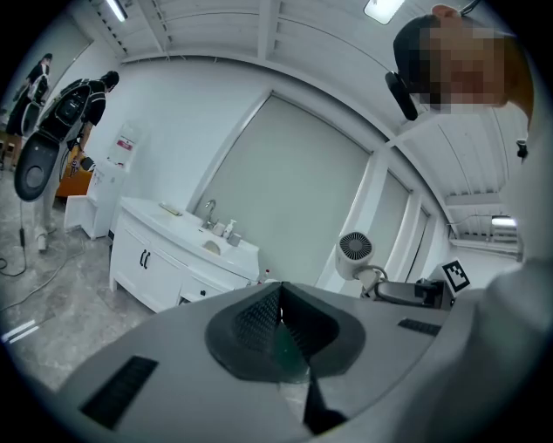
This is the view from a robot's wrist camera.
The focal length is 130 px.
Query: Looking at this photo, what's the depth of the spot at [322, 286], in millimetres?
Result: 1350 millimetres
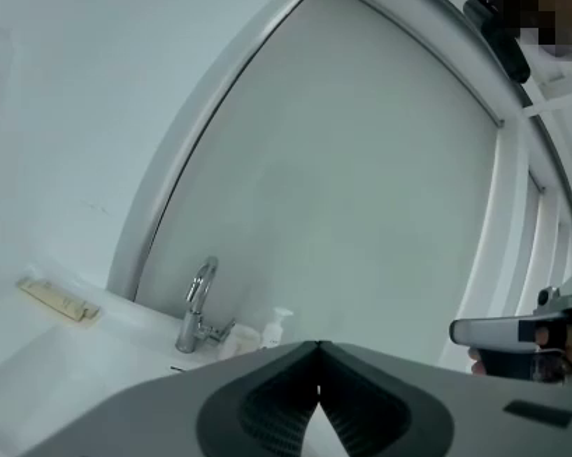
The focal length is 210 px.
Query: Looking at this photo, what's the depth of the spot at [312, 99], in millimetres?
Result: 758 millimetres
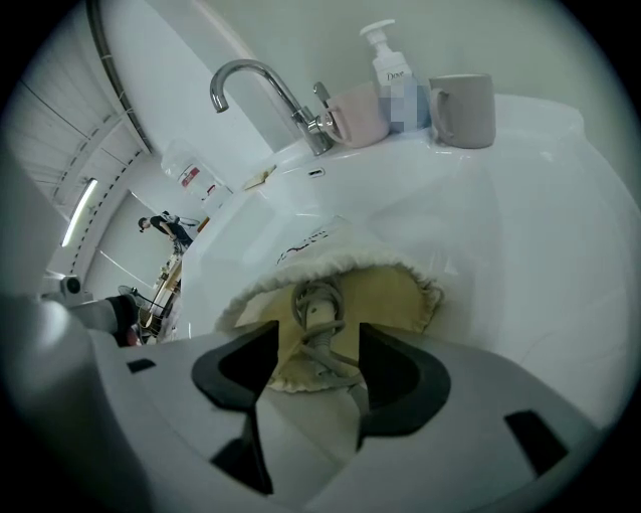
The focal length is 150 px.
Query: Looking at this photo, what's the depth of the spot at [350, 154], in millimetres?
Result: 237 millimetres
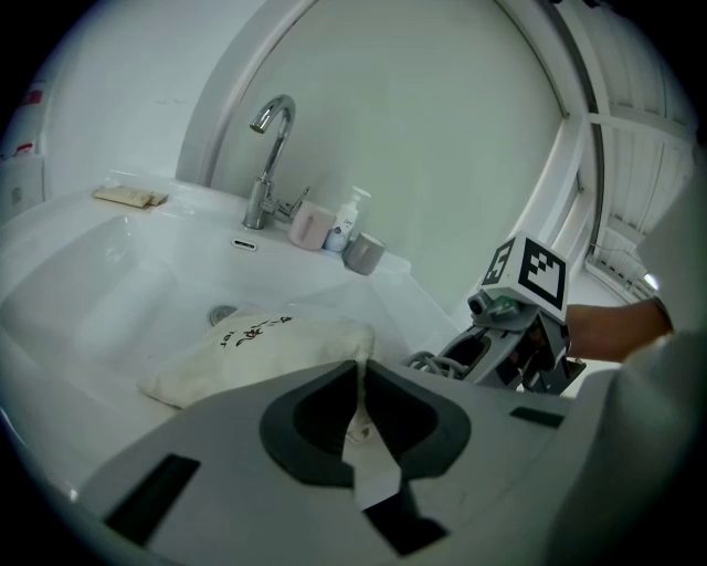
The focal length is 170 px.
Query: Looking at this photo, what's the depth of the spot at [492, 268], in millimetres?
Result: 160 millimetres
